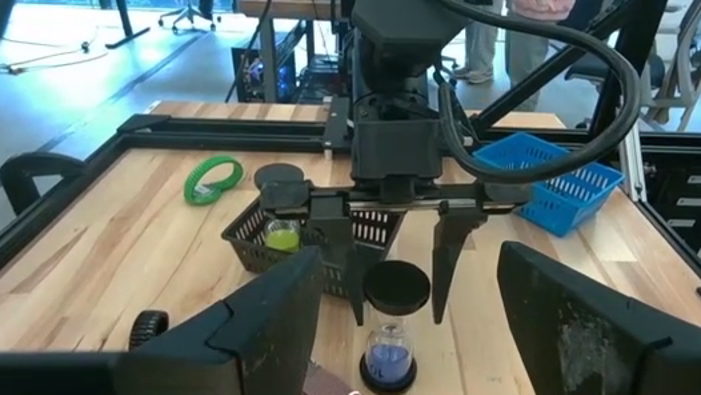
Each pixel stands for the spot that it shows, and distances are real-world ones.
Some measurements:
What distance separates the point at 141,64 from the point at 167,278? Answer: 381.7 centimetres
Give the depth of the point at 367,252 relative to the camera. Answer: 46.9 centimetres
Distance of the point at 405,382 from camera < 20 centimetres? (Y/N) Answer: N
